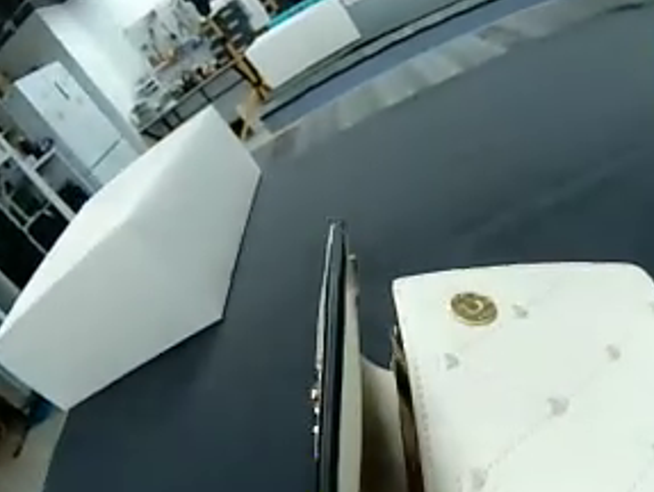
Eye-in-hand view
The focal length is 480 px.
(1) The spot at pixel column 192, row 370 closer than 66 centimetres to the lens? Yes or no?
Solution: Yes.
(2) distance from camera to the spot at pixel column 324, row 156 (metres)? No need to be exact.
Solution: I'd estimate 0.70 metres.
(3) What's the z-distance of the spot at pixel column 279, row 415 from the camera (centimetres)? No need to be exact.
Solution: Looks like 34 centimetres.
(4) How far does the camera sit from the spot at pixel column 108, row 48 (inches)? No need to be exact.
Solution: It's 192 inches away.
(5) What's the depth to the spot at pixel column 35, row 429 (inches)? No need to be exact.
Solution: Around 114 inches.
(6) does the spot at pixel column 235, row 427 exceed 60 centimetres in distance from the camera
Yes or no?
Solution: No.
